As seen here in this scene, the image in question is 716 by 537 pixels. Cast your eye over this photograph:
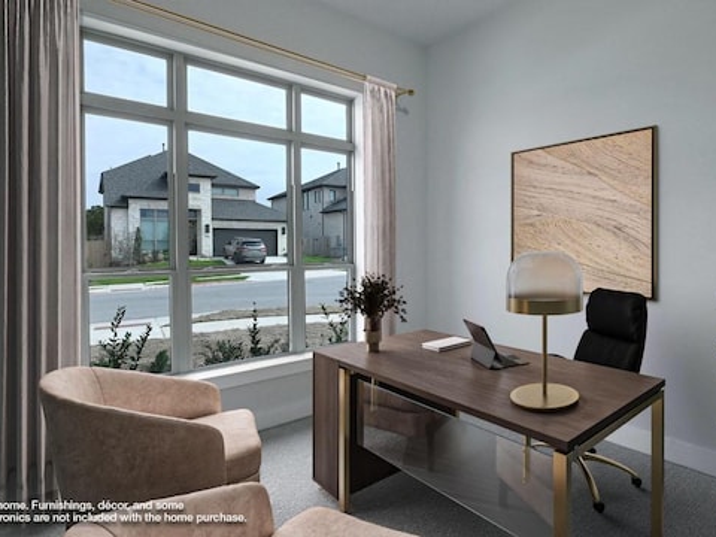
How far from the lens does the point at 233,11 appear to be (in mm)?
3086

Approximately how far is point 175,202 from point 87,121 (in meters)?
0.67

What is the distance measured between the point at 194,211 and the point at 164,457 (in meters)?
1.88

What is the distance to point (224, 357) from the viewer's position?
3.32 m

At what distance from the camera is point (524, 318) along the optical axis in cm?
346

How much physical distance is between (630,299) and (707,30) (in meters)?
1.64

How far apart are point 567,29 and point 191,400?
11.5 feet

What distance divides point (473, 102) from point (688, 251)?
6.83 ft

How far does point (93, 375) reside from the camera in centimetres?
212

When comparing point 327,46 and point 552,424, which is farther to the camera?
point 327,46

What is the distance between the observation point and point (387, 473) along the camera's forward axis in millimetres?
2508

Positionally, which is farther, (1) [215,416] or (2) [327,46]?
(2) [327,46]

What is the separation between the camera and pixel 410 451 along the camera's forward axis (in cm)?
204

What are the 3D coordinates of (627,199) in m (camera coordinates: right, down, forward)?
(1.78, -0.46, 2.80)

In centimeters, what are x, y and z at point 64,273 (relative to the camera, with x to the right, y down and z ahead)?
(-156, 3, 240)

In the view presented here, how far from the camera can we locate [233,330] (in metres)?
3.37

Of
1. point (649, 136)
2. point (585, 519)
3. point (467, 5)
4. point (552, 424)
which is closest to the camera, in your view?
point (552, 424)

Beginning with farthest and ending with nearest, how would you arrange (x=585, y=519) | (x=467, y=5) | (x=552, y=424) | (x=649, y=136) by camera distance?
1. (x=467, y=5)
2. (x=649, y=136)
3. (x=585, y=519)
4. (x=552, y=424)

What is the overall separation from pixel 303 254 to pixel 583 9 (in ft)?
9.06

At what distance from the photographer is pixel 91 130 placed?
9.12ft

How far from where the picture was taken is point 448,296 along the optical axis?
4086 mm

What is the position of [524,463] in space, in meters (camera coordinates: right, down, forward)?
(0.62, 0.72, 1.59)

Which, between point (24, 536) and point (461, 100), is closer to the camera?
point (24, 536)
